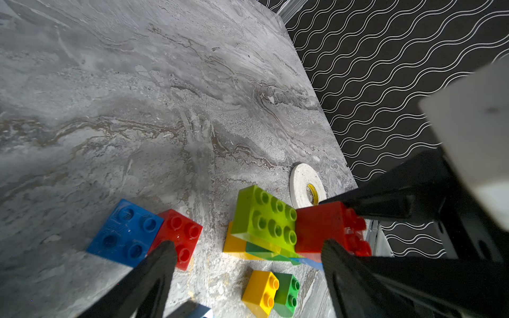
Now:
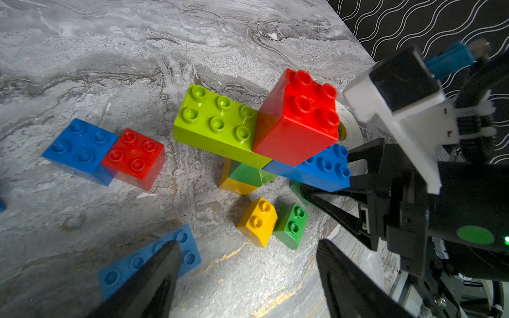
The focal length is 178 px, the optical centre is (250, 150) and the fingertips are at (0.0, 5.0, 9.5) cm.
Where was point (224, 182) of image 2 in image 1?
[236, 253]
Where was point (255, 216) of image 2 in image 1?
[267, 294]
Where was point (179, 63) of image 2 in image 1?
[199, 118]
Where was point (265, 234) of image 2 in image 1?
[270, 309]
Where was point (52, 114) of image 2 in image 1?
[66, 172]
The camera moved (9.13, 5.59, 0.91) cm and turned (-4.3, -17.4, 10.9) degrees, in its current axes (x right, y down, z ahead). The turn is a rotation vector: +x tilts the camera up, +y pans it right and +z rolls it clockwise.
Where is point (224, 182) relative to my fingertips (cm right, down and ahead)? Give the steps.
Match in image 1: (236, 253)
Lens distortion: small
Corrected for the turn = (236, 253) rotated by (4.3, 17.4, -10.9) degrees = (309, 235)
Shift in x = 309 - 224 = 85 px
Pixels from centre = 309 - 250 = 59 px
Depth = (focal length · move right - pixels from centre · move ahead) / shift = (178 · 9.13 - 59 · 0.91) / 85 = (1625.14 - 53.69) / 85 = 1571.45 / 85 = 18.5 cm
Right of the camera ≈ -2.7 cm
Down from the camera ≈ 3.1 cm
From the fingertips = (right, down, depth) - fingertips = (-2.7, 3.1, 18.5) - (0.0, 5.0, 9.5) = (-2.7, -1.9, 9.0) cm
Between the fingers? no
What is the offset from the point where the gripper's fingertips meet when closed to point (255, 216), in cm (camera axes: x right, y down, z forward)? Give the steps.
Match in image 1: (267, 294)
Lens distortion: small
Corrected for the turn = (267, 294) rotated by (4.3, 17.4, -10.9) degrees = (350, 275)
Shift in x = 350 - 255 = 95 px
Pixels from centre = 350 - 250 = 100 px
Depth = (focal length · move right - pixels from centre · move ahead) / shift = (178 · 9.13 - 100 · 0.91) / 95 = (1625.14 - 91) / 95 = 1534.14 / 95 = 16.1 cm
Right of the camera ≈ 0.4 cm
Down from the camera ≈ 5.6 cm
From the fingertips = (right, down, depth) - fingertips = (0.4, 5.6, 16.1) - (0.0, 5.0, 9.5) = (0.4, 0.6, 6.6) cm
Between the fingers? no
